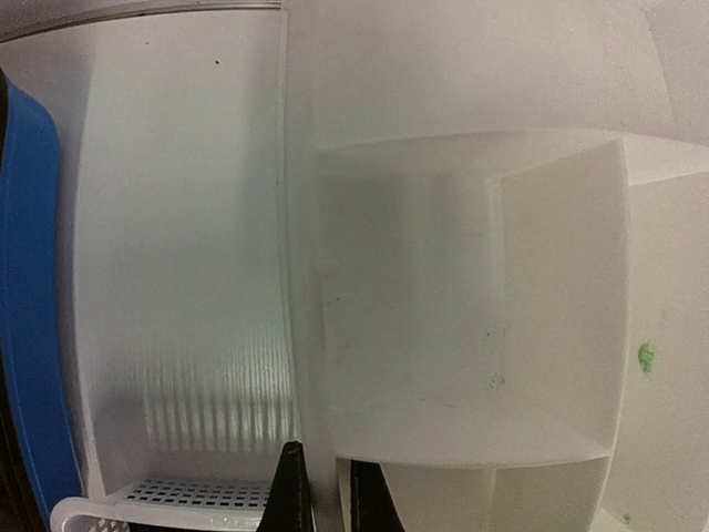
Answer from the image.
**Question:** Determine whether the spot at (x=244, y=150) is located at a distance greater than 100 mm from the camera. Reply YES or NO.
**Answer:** YES.

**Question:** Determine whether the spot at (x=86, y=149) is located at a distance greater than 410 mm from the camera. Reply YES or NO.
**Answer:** NO.

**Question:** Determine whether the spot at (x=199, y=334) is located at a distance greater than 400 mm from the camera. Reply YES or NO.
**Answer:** NO.

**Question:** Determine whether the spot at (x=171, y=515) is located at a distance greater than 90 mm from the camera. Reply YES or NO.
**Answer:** YES.

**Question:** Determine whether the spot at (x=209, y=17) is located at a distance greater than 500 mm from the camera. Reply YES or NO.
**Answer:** NO.

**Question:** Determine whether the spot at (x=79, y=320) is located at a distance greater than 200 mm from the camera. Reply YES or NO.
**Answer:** YES.

